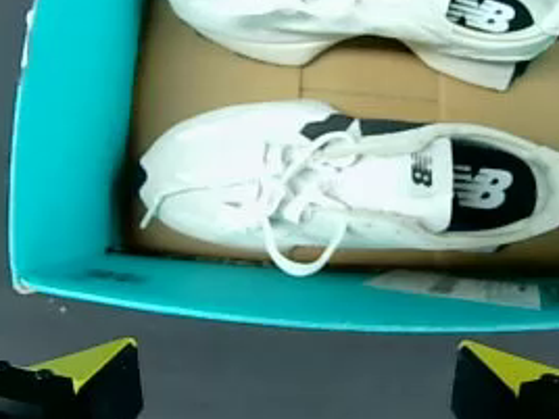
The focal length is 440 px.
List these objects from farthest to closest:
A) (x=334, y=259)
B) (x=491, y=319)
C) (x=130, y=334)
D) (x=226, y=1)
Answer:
(x=130, y=334) > (x=334, y=259) > (x=226, y=1) > (x=491, y=319)

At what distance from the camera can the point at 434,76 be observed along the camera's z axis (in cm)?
33.3

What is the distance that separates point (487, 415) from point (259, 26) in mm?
268

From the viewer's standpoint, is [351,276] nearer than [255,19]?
No

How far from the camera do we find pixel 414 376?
1.152 feet

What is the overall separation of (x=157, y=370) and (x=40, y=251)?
0.184 m

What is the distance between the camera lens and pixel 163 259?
0.311 m

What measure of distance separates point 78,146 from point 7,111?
0.169 meters

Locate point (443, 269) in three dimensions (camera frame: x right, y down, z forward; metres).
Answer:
(0.127, 0.048, 0.326)

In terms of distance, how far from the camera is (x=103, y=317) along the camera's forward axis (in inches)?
14.12

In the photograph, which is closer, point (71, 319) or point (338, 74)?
point (338, 74)

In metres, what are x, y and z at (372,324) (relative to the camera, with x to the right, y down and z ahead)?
(0.041, 0.052, 0.192)

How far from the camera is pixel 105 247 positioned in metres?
0.306

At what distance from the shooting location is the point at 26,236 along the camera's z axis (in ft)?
0.668

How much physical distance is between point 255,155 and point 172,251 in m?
0.121

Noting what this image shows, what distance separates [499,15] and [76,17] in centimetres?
29.6

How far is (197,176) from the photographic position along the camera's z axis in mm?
275

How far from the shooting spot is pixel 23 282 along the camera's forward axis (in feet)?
0.645

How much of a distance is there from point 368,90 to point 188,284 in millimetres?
205

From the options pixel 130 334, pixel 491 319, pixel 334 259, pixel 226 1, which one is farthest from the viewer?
pixel 130 334

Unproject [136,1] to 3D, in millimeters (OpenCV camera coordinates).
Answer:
(-117, -167, 315)

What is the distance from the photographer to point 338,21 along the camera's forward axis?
0.855 ft
